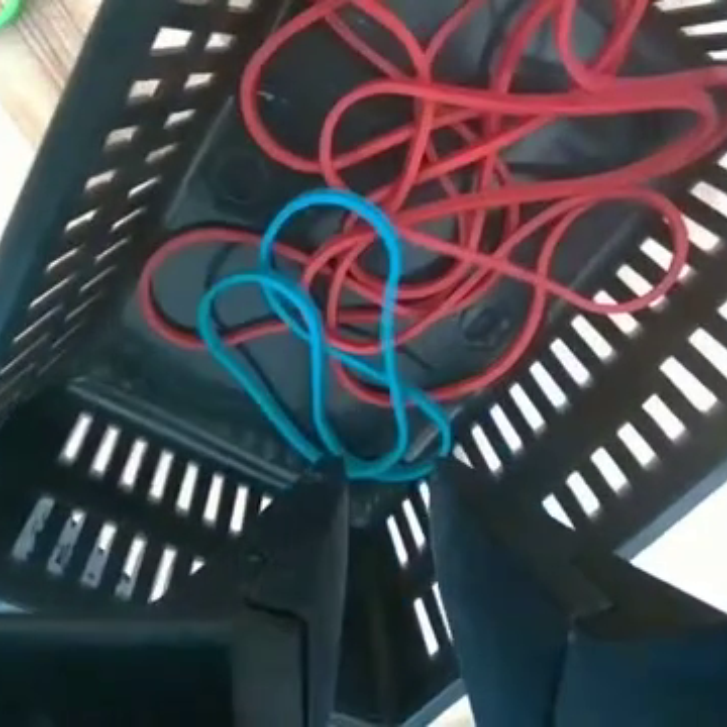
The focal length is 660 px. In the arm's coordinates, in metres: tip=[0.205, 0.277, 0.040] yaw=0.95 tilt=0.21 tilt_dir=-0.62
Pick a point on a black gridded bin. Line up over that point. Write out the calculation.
Black gridded bin: pixel (97, 465)
Where the gripper would land: (377, 353)
Offset right in the picture ≈ -0.061 m
Offset up in the picture ≈ -0.021 m
Picture right, in the arm's axes = (cos(yaw), sin(yaw)) = (cos(0.95), sin(0.95)) = (0.582, 0.813)
Picture up, in the arm's axes = (-sin(yaw), cos(yaw)) = (-0.813, 0.582)
Move = offset right × picture right + offset up × picture up = -0.061 × (0.582, 0.813) + (-0.021) × (-0.813, 0.582) = (-0.018, -0.062) m
New position = tip + move = (0.205, 0.277) + (-0.018, -0.062) = (0.187, 0.215) m
Length of the move = √((-0.018)² + (-0.062)²) = 0.065 m
Lined up to begin with (within 0.02 m)? 0.065 ≥ 0.02, so no
